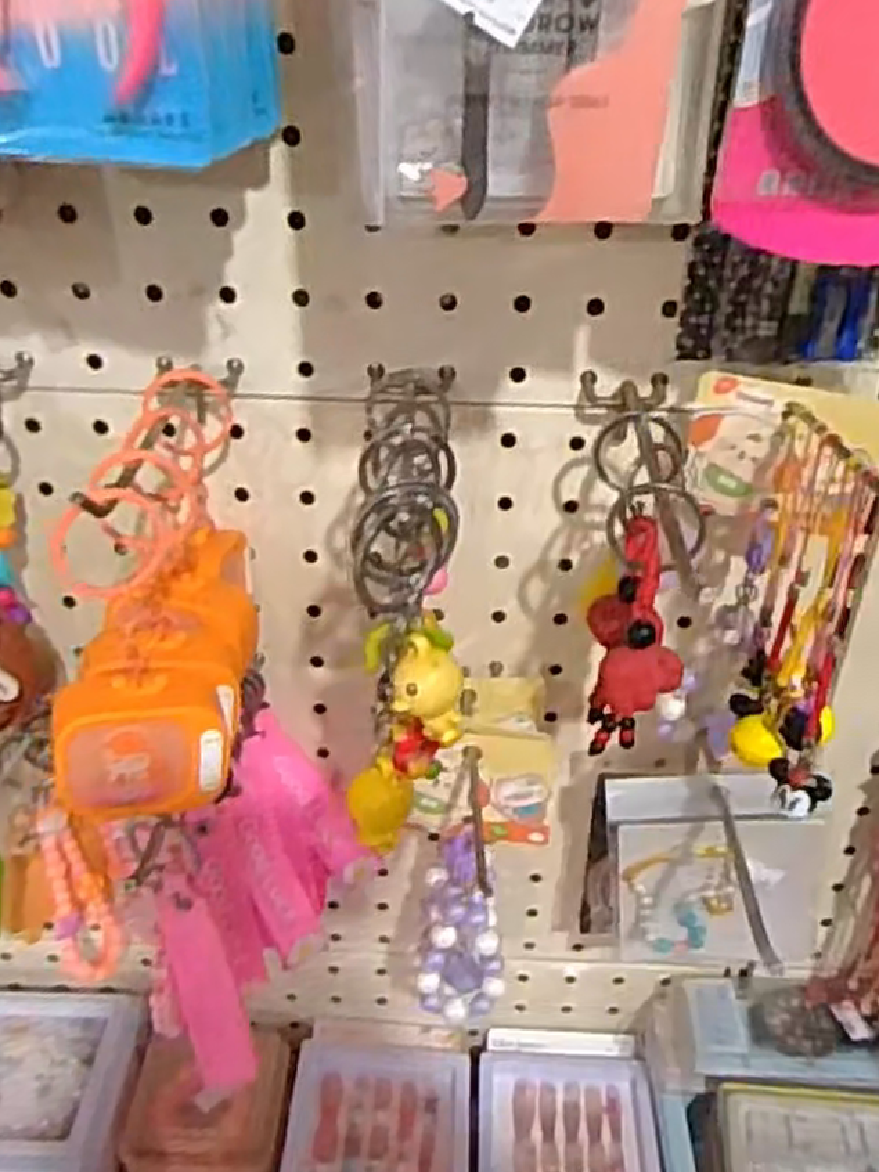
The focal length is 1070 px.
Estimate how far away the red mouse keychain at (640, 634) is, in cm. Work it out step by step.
Edges: (637, 515), (632, 748)
Actual size ≈ 7.7 cm
Apparent size = √((637 − 632)² + (748 − 515)²) = 233 px
Depth = focal length × actual size ÷ apparent size = 1070 × 7.7 ÷ 233 = 35.4 cm
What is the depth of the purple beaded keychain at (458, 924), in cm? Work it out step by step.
Edges: (464, 821), (464, 1027)
Actual size ≈ 8.8 cm
Apparent size = 1027 − 821 = 206 px
Depth = focal length × actual size ÷ apparent size = 1070 × 8.8 ÷ 206 = 45.7 cm
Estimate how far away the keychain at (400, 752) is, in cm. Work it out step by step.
Edges: (449, 635), (371, 852)
Actual size ≈ 6.6 cm
Apparent size = √((449 − 371)² + (852 − 635)²) = 231 px
Depth = focal length × actual size ÷ apparent size = 1070 × 6.6 ÷ 231 = 30.6 cm
